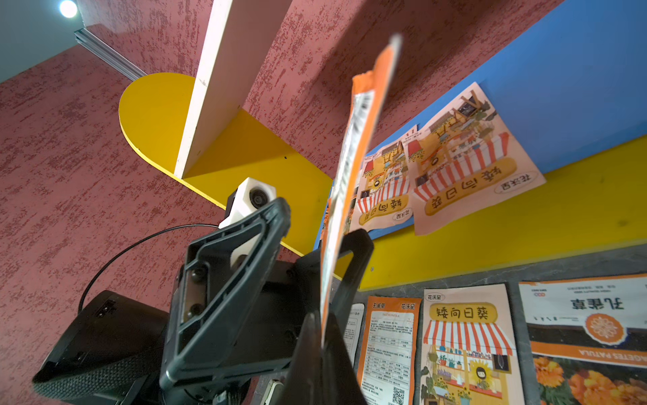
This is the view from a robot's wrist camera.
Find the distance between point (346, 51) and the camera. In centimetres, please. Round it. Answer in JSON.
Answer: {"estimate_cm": 51}
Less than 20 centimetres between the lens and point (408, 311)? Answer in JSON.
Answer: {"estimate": false}
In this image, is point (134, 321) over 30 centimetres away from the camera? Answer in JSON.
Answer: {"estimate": false}
